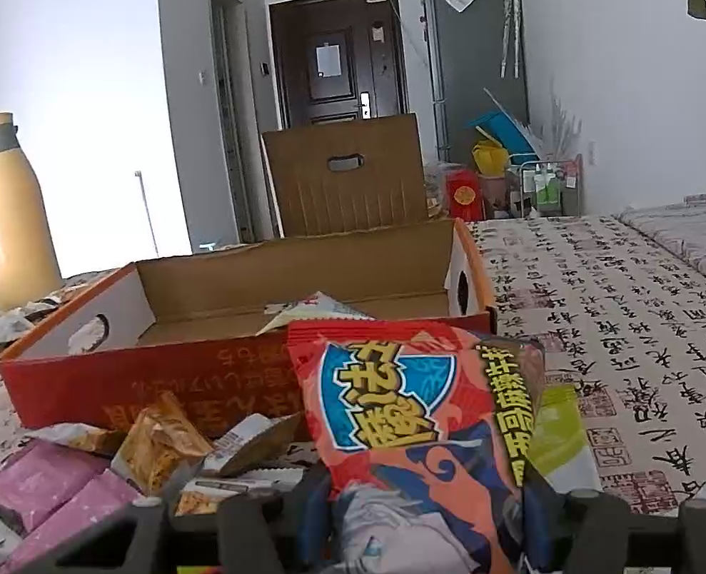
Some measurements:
Say whether pixel column 316, row 40 is located less than 8 m from the camera that shot this. Answer yes or no.
=> Yes.
What depth would a depth sensor at the camera report for pixel column 285, row 51? Use a full sentence.
=> The distance from the camera to pixel column 285, row 51 comes out to 4.62 m.
Under 0.49 m from the camera, pixel column 3, row 240? Answer yes or no.
=> No.
What's the depth to pixel column 132, row 155? Use a full sentence.
=> Pixel column 132, row 155 lies at roughly 2.81 m from the camera.
How much deeper does pixel column 647, row 303 sit in the image than pixel column 674, row 455? Use a full sentence.
=> Relative to the camera, pixel column 647, row 303 is deeper than pixel column 674, row 455 by 0.18 m.
Pixel column 132, row 155 and pixel column 316, row 40: distance? Use a full sentence.
=> The distance of pixel column 132, row 155 from pixel column 316, row 40 is about 2.49 m.
